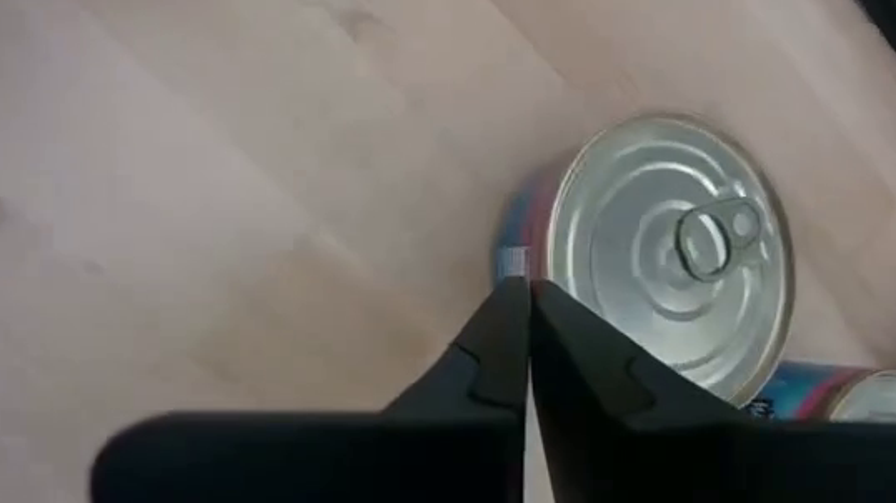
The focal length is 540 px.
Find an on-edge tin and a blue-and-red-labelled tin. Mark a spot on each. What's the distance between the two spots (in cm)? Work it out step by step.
On-edge tin: pixel (643, 220), depth ≈ 16.1 cm
Blue-and-red-labelled tin: pixel (815, 392), depth ≈ 17.3 cm
Gap in the image plane ≈ 8.2 cm
Depth gap = 17.3 - 16.1 = 1.2 cm
Distance = √(gap in the image plane² + depth gap²) = √(8.2² + 1.2²) = 8.3 cm
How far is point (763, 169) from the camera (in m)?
0.224
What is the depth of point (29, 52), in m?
0.131
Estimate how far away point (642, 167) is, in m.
0.162
